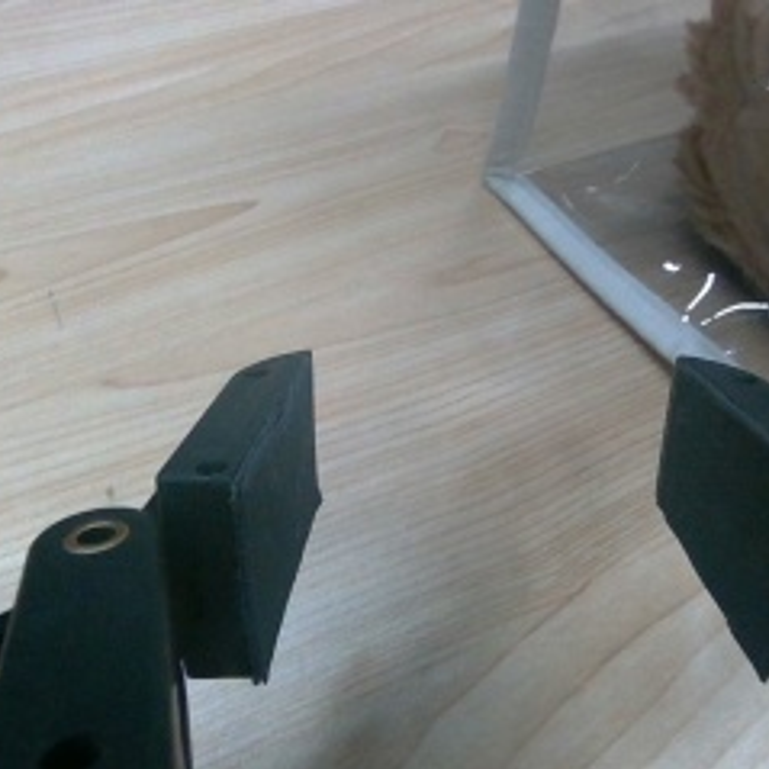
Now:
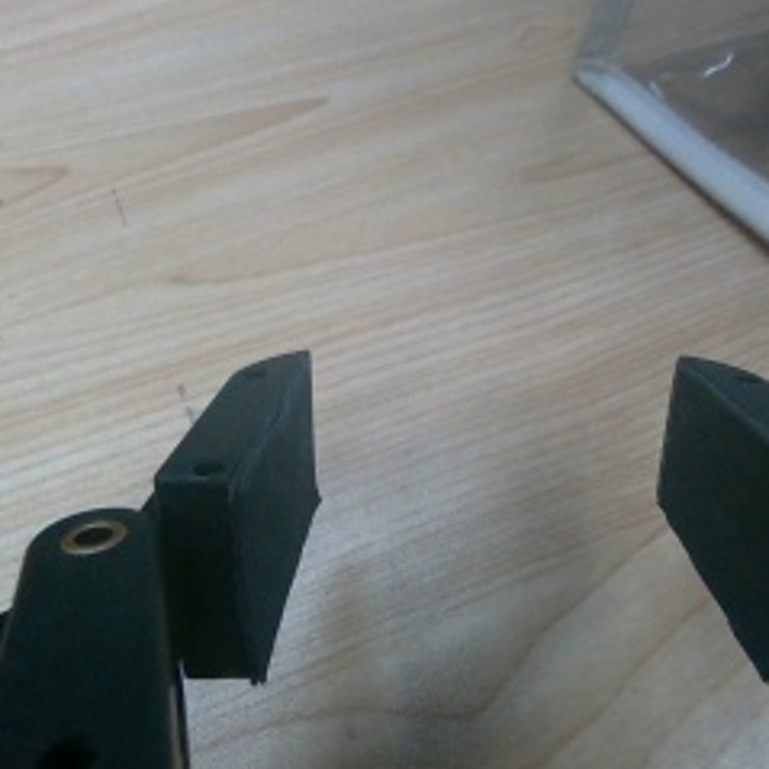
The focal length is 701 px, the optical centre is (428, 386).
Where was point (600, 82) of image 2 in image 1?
[507, 188]
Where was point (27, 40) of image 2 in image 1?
out of view
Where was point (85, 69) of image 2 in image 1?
[25, 169]
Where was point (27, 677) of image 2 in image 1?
on the gripper
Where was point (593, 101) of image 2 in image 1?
[501, 206]
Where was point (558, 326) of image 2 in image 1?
[460, 426]
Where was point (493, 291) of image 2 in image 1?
[403, 392]
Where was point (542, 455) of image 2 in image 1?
[441, 550]
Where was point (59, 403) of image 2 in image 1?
out of view
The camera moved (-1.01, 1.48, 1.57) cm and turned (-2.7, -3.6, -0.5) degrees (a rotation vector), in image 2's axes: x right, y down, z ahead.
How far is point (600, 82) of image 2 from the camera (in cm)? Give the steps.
Same point in image 1: (507, 188)
Lens distortion: small
Corrected for the turn = (507, 188) rotated by (2.7, 3.6, 0.5) degrees = (555, 151)
Parallax in y = 151 - 82 = 69 px
Pixels from centre = 151 - 386 = -235 px
Depth = (focal length * move down - pixels from centre * move ahead) / parallax = (701 * 1.48 - (-235) * 1.57) / 69 = (1037.48 - (-368.95)) / 69 = 1406.43 / 69 = 20.4 cm
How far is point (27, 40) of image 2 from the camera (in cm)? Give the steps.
Same point in image 1: out of view, so can't triangulate
Depth by eye ~ 21.6 cm
